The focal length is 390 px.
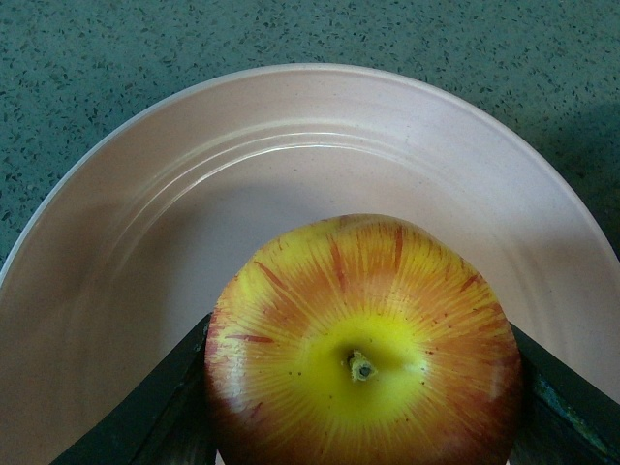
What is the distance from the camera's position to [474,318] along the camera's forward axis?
2.82 inches

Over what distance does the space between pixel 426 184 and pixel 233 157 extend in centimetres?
7.3

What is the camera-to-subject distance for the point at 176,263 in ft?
0.44

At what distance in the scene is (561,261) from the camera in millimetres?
132

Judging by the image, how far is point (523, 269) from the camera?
141mm

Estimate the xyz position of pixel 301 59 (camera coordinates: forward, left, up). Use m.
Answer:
(0.170, 0.004, 0.079)

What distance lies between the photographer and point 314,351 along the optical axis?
70 millimetres

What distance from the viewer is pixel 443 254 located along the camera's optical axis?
0.249 ft

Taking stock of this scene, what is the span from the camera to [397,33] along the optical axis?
182mm

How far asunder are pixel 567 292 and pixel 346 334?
4.06 inches

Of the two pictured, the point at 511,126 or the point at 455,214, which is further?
the point at 511,126

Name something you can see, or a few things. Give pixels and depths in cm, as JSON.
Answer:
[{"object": "plate", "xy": [291, 155], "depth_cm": 14.6}, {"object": "apple", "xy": [364, 343], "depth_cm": 7.1}]

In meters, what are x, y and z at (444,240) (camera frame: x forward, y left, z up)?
(0.146, -0.051, -0.001)

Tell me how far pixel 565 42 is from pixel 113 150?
0.21 m

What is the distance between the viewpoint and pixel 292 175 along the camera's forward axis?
14.7 cm

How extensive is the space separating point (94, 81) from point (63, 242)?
0.08 metres

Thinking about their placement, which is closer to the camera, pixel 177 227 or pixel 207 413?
pixel 207 413

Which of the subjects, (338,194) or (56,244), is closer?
(56,244)
